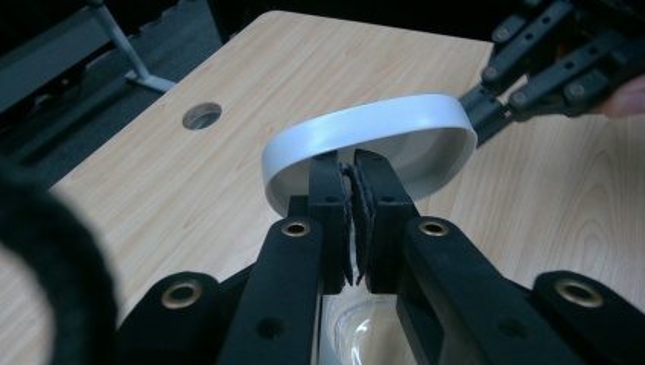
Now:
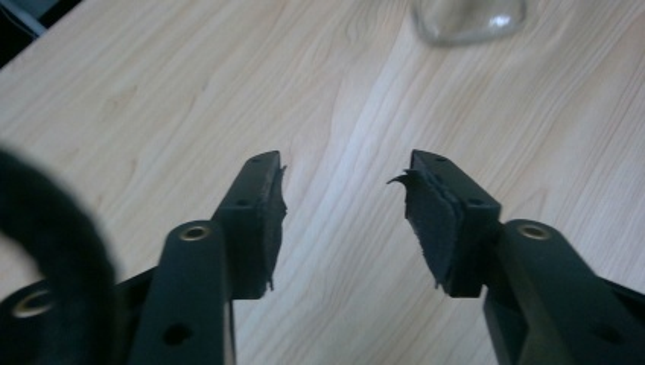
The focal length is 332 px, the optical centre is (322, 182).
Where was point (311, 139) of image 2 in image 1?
out of view
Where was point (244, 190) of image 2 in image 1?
on the gripper
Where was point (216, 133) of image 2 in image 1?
out of view
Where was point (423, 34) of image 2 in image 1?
out of view
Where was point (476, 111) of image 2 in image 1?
out of view
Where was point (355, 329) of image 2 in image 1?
out of view
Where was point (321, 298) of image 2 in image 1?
out of view
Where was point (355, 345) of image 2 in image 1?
out of view
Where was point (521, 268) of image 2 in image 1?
on the gripper
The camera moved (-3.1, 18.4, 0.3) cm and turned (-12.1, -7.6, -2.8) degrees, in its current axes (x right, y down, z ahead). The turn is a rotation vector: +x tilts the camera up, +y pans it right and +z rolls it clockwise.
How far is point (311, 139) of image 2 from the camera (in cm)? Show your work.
Same point in image 1: out of view, so can't triangulate
Estimated depth ≈ 21.0 cm
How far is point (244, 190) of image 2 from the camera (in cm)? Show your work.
Same point in image 1: it moves with the camera, so can't triangulate
Estimated depth ≈ 8.6 cm
